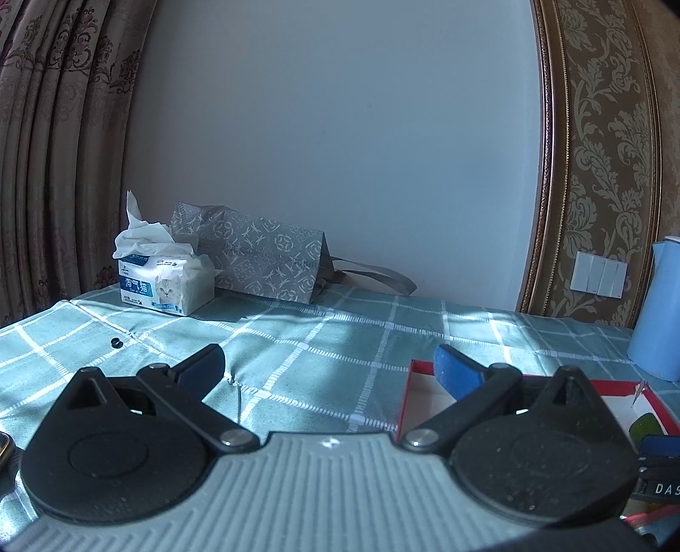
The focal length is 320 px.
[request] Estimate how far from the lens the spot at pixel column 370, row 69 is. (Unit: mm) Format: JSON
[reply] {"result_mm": 664}
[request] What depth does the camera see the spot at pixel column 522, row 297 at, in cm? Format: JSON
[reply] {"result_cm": 59.7}
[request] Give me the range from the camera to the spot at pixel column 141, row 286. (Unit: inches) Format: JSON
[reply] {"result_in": 15.6}
